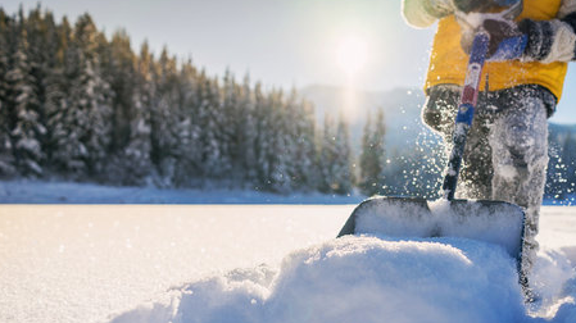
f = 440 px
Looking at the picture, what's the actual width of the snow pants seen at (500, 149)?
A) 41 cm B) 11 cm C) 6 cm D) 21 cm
A
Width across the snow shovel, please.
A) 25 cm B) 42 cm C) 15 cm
B
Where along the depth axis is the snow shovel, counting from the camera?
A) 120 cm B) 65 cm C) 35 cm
A
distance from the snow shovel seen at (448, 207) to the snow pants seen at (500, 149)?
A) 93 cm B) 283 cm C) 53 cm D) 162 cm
C
